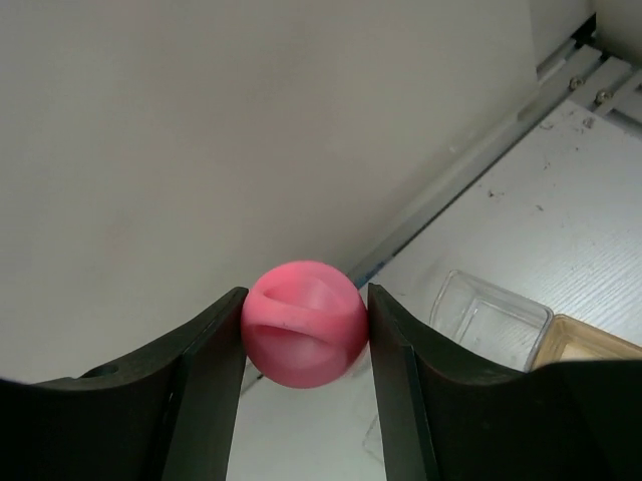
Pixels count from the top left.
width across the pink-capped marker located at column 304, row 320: 3.8 centimeters.
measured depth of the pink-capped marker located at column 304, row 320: 11.1 centimeters.
